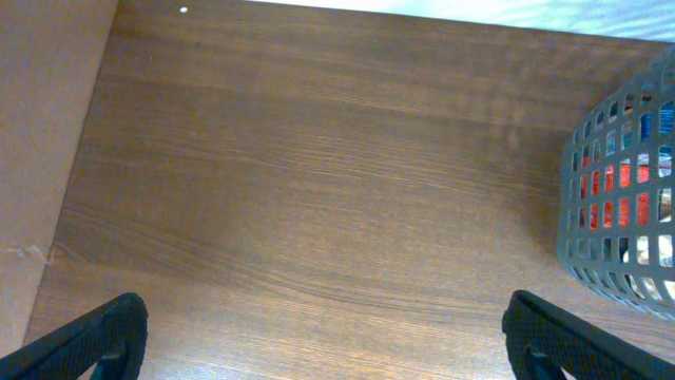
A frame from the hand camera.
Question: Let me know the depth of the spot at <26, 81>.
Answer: approx. 41.3 cm

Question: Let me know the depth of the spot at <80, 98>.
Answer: approx. 49.5 cm

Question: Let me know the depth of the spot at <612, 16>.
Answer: approx. 44.6 cm

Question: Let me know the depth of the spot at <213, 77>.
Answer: approx. 50.7 cm

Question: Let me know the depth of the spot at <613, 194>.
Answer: approx. 32.7 cm

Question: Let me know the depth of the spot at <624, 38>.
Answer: approx. 47.8 cm

